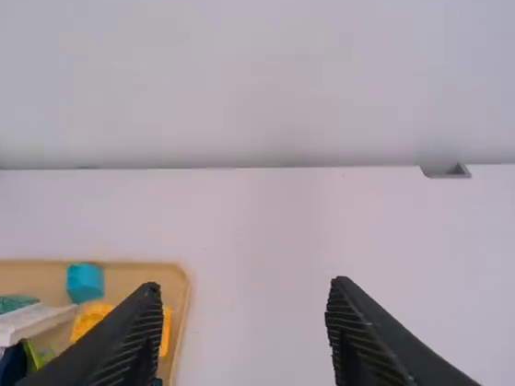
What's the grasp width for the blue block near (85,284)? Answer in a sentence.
The estimated width of the blue block near (85,284) is 4.0 cm.
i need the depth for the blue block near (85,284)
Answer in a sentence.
Looking through the camera, the blue block near (85,284) is about 38.8 cm away.
